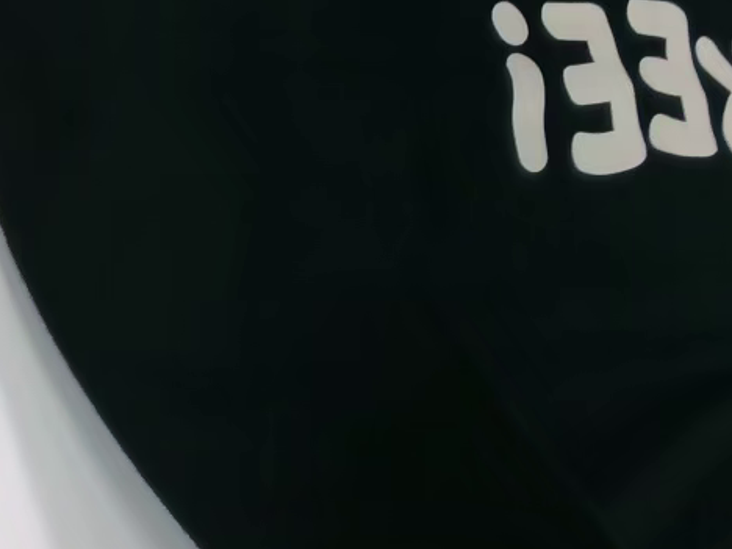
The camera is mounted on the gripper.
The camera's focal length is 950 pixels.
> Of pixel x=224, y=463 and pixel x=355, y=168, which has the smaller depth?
Pixel x=224, y=463
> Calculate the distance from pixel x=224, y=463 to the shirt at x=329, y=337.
0.036m
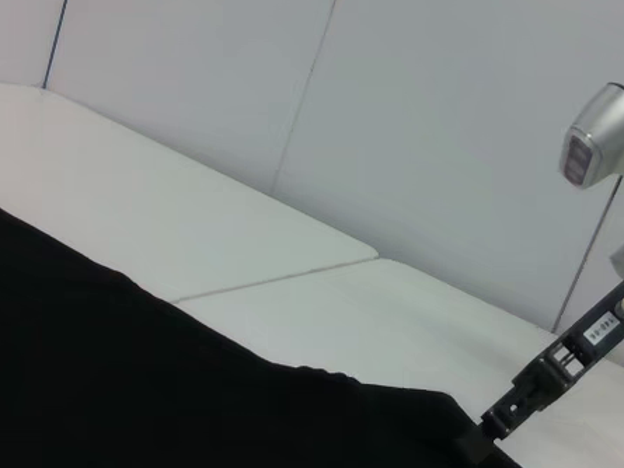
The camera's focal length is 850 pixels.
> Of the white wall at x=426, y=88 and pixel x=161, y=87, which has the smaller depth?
The white wall at x=426, y=88
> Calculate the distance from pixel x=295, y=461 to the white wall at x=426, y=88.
0.557m
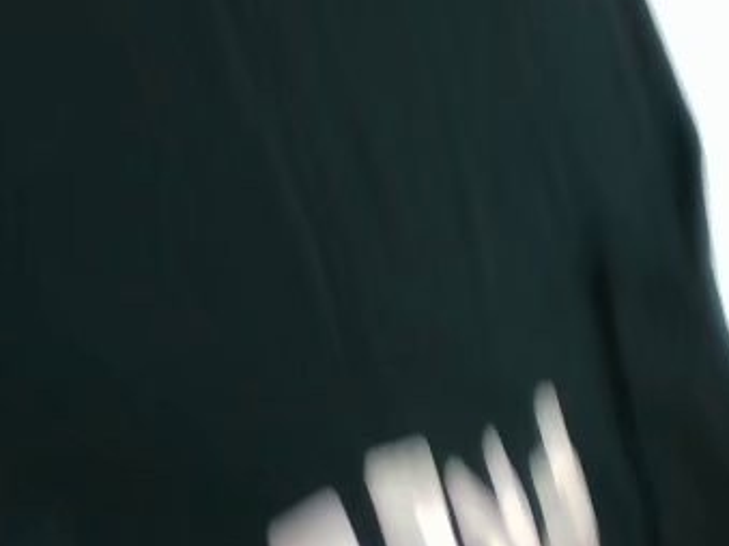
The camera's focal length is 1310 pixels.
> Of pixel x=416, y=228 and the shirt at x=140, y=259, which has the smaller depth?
The shirt at x=140, y=259
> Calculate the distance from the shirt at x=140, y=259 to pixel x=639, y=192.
0.264m
